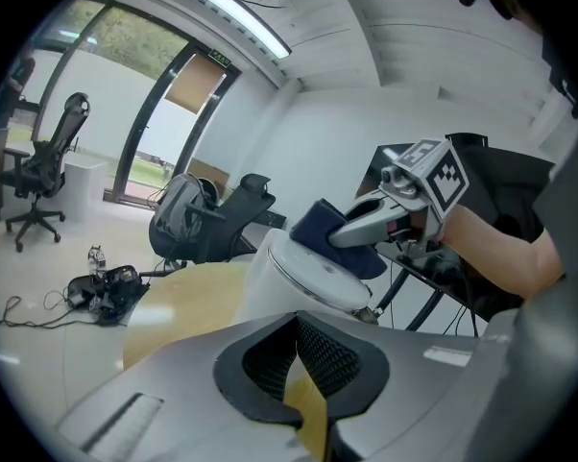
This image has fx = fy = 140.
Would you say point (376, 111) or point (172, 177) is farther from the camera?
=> point (172, 177)
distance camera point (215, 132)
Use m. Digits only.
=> 1.733
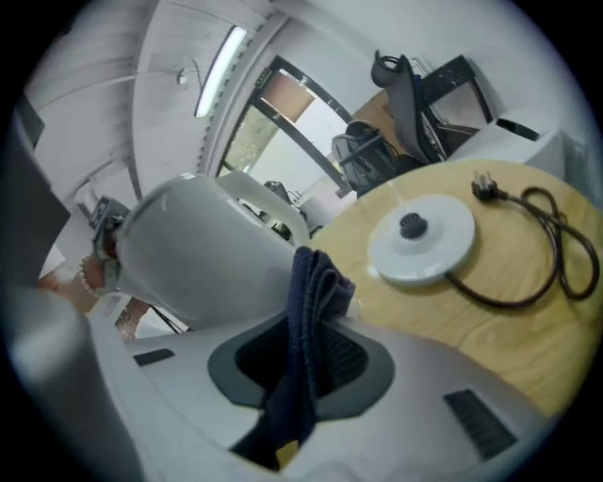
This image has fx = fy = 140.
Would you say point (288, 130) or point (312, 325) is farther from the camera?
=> point (288, 130)
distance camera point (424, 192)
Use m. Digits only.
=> 0.191
